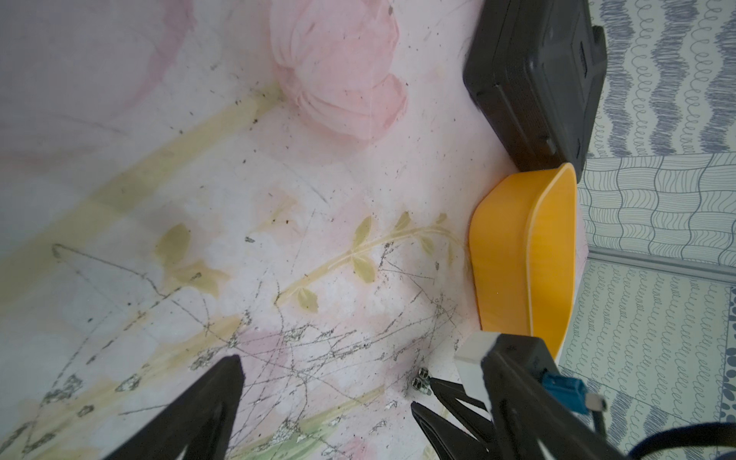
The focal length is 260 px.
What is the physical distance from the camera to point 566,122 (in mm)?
271

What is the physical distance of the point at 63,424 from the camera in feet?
0.338

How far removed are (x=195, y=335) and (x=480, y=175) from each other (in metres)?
0.294

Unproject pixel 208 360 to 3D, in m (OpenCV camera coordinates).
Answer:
(-0.081, 0.067, 0.135)

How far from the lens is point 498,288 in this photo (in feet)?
0.914

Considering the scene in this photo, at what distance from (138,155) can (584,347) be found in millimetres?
1002

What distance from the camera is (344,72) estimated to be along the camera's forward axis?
16.7 cm

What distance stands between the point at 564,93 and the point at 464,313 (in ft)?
0.789

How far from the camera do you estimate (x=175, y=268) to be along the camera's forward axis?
12.1 cm

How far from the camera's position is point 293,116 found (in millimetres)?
149

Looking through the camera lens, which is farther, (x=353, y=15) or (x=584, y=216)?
(x=584, y=216)

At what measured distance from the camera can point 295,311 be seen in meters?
0.164

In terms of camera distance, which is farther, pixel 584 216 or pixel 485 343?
pixel 584 216

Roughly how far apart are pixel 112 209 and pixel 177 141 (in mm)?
37

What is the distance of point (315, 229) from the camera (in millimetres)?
167

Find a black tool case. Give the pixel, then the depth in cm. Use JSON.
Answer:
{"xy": [534, 79], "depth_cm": 21.7}

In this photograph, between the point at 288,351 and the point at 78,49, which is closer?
the point at 78,49

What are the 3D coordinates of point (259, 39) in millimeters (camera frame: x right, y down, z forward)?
(-53, -89, 133)
